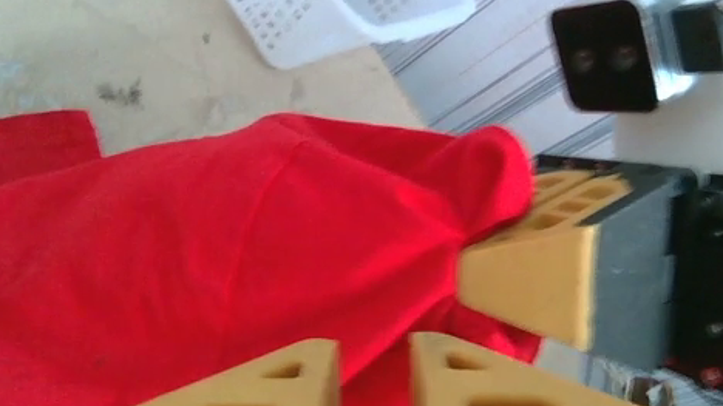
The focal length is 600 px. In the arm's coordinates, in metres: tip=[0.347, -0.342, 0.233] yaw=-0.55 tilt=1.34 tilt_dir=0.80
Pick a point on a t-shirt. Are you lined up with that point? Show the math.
T-shirt: pixel (186, 238)
Spot straight below the gripper: below the image
Error right in the image: about 0.000 m
Error up in the image: about 0.068 m
Image right, in the arm's axes = (cos(yaw), sin(yaw)) = (cos(-0.55), sin(-0.55)) = (0.853, -0.523)
Image up, in the arm's axes = (-sin(yaw), cos(yaw)) = (0.523, 0.853)
Move = error right * image right + error up * image up = 0.000 * (0.853, -0.523) + 0.068 * (0.523, 0.853) = (0.036, 0.058) m
New position = tip + move = (0.347, -0.342) + (0.036, 0.058) = (0.383, -0.284) m
Distance to move = sqrt(0.036^2 + 0.058^2) = 0.068 m
Lined up (within 0.02 m)? 0.068 >= 0.02, so no
